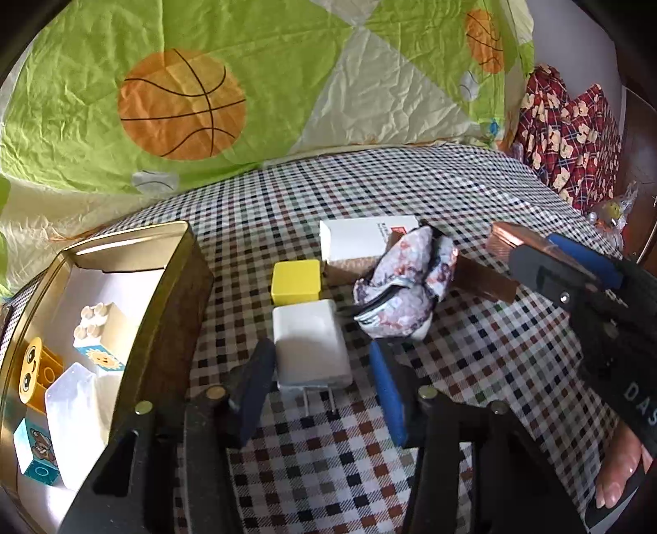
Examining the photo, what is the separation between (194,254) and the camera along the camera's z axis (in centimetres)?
15.5

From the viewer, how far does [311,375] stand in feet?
0.37

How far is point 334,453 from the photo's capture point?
102 mm

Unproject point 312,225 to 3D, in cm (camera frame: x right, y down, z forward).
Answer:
(-0.8, -5.1, 23.0)

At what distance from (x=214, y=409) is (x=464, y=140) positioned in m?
0.56

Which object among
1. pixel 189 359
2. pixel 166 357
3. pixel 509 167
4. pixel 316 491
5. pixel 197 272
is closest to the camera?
pixel 316 491

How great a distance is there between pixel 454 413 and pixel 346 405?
0.07 metres

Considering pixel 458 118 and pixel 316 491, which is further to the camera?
pixel 458 118

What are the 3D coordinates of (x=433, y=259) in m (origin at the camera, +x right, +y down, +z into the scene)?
(0.052, -0.010, 0.108)

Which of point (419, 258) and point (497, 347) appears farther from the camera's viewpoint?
point (497, 347)

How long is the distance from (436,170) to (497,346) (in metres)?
0.27

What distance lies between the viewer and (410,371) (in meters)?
0.09

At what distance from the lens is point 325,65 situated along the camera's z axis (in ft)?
0.77

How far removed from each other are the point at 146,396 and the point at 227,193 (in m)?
0.26

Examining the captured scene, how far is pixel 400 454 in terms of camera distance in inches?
3.89

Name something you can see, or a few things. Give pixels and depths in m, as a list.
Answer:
- gold tin [180,288]: 0.136 m
- floral fabric pouch [405,284]: 0.106 m
- white box [361,241]: 0.170 m
- white charger block [310,347]: 0.122 m
- yellow box [297,280]: 0.151 m

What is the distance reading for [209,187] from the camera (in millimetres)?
313

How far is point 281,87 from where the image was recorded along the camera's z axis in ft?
0.79
